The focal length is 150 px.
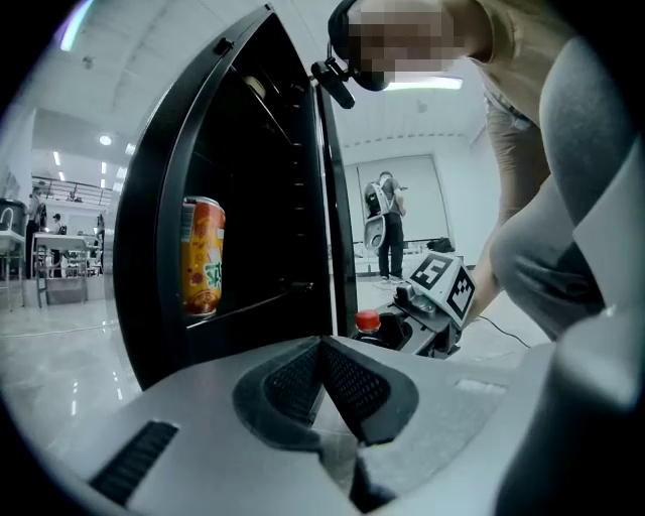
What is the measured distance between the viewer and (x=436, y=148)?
8.110 ft

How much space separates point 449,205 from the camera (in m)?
2.51

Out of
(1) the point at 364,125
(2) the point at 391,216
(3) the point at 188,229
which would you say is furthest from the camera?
(1) the point at 364,125

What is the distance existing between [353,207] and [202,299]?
3554mm

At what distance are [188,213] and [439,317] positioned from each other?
0.936 ft

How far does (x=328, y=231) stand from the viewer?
38.1 cm

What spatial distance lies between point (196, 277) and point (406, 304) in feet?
0.85

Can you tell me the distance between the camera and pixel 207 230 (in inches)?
4.77

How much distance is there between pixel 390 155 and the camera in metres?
2.87

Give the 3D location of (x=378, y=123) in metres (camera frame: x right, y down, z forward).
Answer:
(1.123, -2.653, 2.304)

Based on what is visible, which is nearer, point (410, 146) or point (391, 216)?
point (391, 216)

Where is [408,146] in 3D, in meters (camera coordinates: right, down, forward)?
(1.962, -2.507, 2.684)

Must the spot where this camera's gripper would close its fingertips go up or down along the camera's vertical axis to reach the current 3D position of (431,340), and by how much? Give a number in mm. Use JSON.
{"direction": "down", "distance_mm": 39}

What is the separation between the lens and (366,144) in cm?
295.5

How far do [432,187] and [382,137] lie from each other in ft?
5.15

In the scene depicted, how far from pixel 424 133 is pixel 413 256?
9.122ft

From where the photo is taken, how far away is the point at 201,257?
0.12 meters

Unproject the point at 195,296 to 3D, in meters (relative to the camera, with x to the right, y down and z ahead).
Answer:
(-0.113, 0.035, 0.110)

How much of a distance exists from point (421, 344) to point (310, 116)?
616 mm

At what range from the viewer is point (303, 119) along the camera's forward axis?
1.266ft

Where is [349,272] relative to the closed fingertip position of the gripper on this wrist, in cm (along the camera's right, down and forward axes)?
(6.2, -1.6, 26.5)

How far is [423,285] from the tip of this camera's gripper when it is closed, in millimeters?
145

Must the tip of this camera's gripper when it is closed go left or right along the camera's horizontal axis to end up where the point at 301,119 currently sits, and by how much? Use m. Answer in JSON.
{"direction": "left", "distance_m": 0.071}

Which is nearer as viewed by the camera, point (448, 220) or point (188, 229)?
point (188, 229)

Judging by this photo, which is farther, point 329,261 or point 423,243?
point 423,243

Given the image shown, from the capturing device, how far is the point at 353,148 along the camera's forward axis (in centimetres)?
306.3

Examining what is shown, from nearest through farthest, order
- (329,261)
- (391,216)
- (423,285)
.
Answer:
(423,285) → (329,261) → (391,216)
